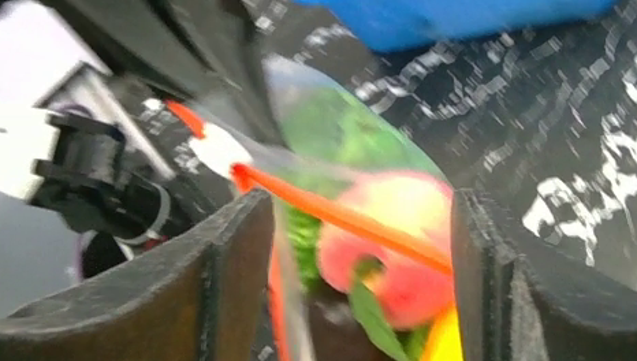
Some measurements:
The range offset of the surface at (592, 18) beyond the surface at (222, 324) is 15.5 inches.
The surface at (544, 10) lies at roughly 19.3 inches from the camera.
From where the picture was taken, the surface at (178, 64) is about 9.4 inches away.
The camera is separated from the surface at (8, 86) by 31.6 inches.
